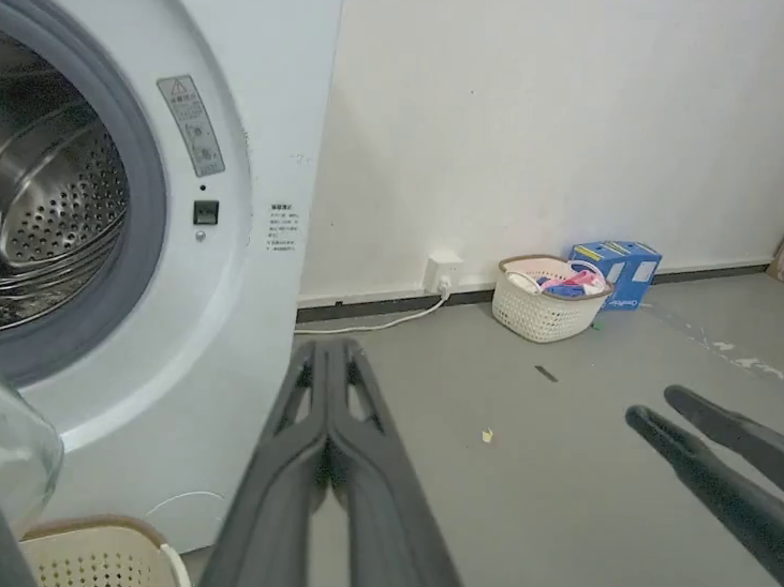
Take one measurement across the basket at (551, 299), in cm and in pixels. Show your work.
Actual size ≈ 28.5 cm
Opposite edges: (495, 290), (600, 308)
Size in the image = √((600 - 495)² + (308 - 290)²) = 107 px
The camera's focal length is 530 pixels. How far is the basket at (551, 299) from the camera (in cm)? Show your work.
Depth = focal length × actual size / size in the image = 530 × 28.5 / 107 = 141.2 cm
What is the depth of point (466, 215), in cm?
132.0
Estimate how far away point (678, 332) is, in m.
1.58
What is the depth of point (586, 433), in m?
1.08
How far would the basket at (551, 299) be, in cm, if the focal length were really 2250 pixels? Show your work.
Depth = focal length × actual size / size in the image = 2250 × 28.5 / 107 = 599.3 cm
